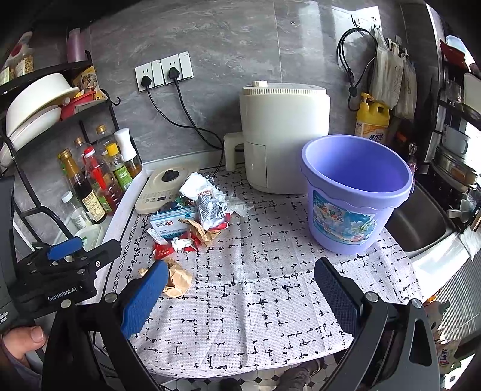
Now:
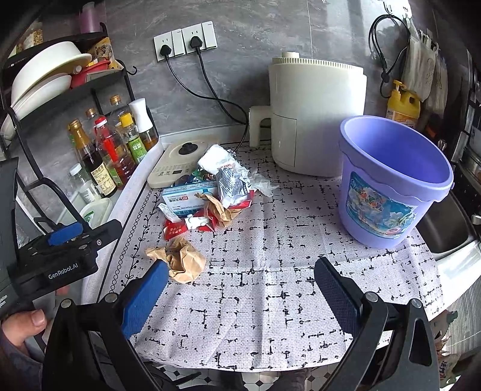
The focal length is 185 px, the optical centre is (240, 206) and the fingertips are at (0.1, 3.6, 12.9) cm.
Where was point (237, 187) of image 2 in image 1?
[214, 211]
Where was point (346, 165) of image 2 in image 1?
[308, 185]
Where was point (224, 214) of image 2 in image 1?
[205, 235]
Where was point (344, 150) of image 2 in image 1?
[305, 173]
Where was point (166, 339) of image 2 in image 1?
[162, 347]
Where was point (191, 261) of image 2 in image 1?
[179, 278]
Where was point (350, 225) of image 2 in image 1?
[319, 236]
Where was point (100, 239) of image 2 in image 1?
[99, 260]
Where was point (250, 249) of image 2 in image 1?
[230, 265]
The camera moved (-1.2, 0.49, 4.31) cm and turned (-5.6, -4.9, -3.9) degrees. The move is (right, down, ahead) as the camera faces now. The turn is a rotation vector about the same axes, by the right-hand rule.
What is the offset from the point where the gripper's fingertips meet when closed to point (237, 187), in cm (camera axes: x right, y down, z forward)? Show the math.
Same point in image 1: (214, 211)
Lens distortion: small
Corrected for the turn = (214, 211) rotated by (5.6, 4.9, 3.9) degrees = (230, 192)
Shift in x = 230 − 237 = -7 px, too small to triangulate
Depth by eye ≈ 28.6 cm
Right of the camera = (x − centre x) × depth / focal length = (237 − 240) × 28.6 / 185 = -0.5 cm
Down from the camera = (y − centre y) × depth / focal length = (187 − 206) × 28.6 / 185 = -2.9 cm
From the fingertips = (right, down, depth) − fingertips = (-0.5, -2.9, 28.6) − (0.1, 3.6, 12.9) = (-0.6, -6.5, 15.7) cm
If I closed now, would that point be between the fingertips? no
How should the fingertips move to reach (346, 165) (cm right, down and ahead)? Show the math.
Same point in image 1: (308, 185)
Lens distortion: too large to triangulate
Depth by eye ≈ 22.6 cm
Right of the camera ≈ 15.1 cm
Down from the camera ≈ -5.8 cm
From the fingertips = (right, down, depth) − fingertips = (15.1, -5.8, 22.6) − (0.1, 3.6, 12.9) = (15.0, -9.4, 9.7) cm
If I closed now, would that point be between the fingertips? no
